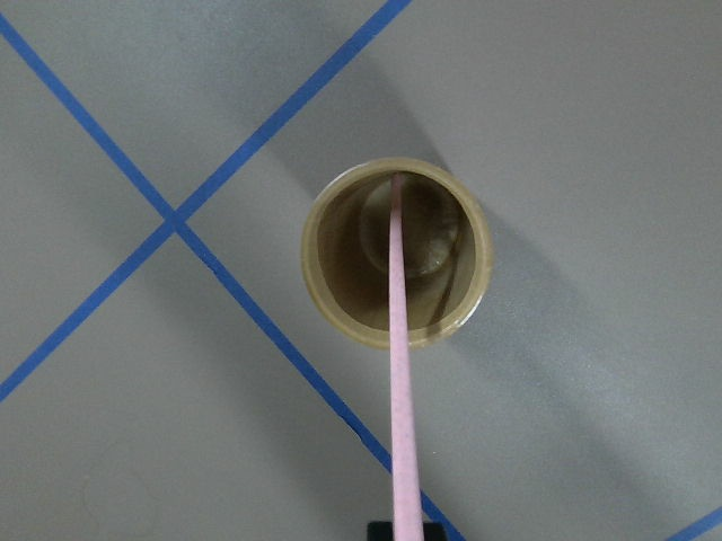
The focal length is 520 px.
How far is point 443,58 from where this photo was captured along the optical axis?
1.044 ft

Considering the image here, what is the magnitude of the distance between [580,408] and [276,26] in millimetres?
317

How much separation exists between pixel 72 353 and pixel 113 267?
0.078 metres

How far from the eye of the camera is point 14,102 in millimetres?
360

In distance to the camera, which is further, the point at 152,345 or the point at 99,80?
the point at 152,345

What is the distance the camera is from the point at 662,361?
335mm

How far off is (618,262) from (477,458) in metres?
0.163

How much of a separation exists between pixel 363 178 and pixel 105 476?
0.343 metres

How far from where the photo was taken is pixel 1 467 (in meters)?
0.424

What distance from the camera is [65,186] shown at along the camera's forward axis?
0.367m

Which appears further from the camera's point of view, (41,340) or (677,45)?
(41,340)

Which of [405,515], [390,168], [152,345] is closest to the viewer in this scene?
[405,515]

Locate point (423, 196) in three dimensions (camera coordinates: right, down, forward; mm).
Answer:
(39, -45, 328)

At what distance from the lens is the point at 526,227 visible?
1.083 ft

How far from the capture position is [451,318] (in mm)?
221

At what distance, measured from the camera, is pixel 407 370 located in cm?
16.6

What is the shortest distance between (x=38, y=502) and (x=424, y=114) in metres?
0.431

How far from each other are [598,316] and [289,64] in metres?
0.254

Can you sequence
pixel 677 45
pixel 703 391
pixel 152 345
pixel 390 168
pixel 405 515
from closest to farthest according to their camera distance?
pixel 405 515, pixel 390 168, pixel 677 45, pixel 703 391, pixel 152 345

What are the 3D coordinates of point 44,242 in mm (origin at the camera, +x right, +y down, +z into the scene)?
(-231, -19, 378)

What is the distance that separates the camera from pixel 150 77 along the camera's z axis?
344 mm

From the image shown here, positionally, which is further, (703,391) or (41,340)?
(41,340)

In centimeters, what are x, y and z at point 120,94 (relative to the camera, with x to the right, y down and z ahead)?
(-16.2, -11.7, 34.9)
